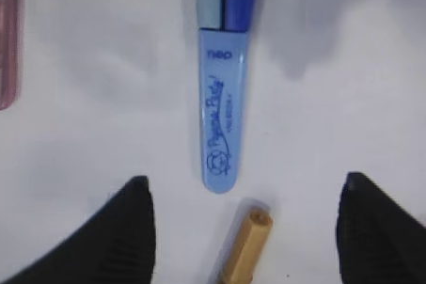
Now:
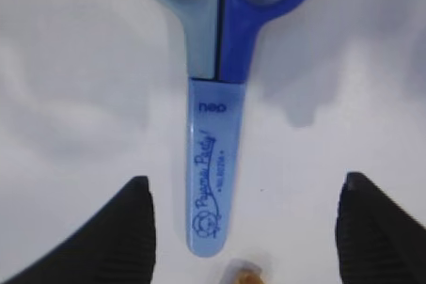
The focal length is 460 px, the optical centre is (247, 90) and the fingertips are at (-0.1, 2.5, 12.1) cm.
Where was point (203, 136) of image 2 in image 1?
[212, 81]
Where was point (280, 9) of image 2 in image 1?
out of view
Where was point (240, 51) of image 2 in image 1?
[242, 2]
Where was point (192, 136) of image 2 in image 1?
[203, 81]
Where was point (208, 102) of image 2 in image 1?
[216, 50]
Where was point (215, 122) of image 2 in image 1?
[223, 68]
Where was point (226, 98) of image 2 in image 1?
[231, 46]
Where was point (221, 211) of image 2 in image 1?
[231, 150]
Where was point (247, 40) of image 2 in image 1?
out of view
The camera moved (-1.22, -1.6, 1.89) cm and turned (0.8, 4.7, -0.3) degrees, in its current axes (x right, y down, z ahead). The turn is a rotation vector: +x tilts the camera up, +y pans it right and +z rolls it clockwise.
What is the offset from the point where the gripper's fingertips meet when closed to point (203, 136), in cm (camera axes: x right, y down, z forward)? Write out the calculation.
Same point in image 1: (212, 81)
Lens distortion: small
Corrected for the turn = (212, 81) rotated by (-0.8, -4.7, 0.3) degrees = (174, 87)
Shift in y = 87 − 136 = -49 px
Pixels from centre = 87 − 90 = -3 px
Depth = (focal length × move down − pixels from centre × move ahead) / shift = (460 × (-1.6) − (-3) × 1.89) / (-49) = (-736 − (-5.67)) / (-49) = -730.33 / (-49) = 14.9 cm
Right of the camera = (x − centre x) × depth / focal length = (203 − 247) × 14.9 / 460 = -1.4 cm
Down from the camera = (y − centre y) × depth / focal length = (136 − 90) × 14.9 / 460 = 1.5 cm
Offset = (right, down, depth) − fingertips = (-1.4, 1.5, 14.9) − (-0.1, 2.5, 12.1) = (-1.3, -1.0, 2.8) cm
Would closing now pinch that exact spot? no
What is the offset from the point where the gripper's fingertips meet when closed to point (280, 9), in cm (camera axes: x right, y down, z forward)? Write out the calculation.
Same point in image 1: out of view, so can't triangulate
Estimated depth ≈ 13.4 cm
Right of the camera = (x − centre x) × depth / focal length = (280 − 247) × 13.4 / 460 = 1.0 cm
Down from the camera = (y − centre y) × depth / focal length = (9 − 90) × 13.4 / 460 = -2.4 cm
Offset = (right, down, depth) − fingertips = (1.0, -2.4, 13.4) − (-0.1, 2.5, 12.1) = (1.1, -4.9, 1.3) cm
Would closing now pinch that exact spot? no
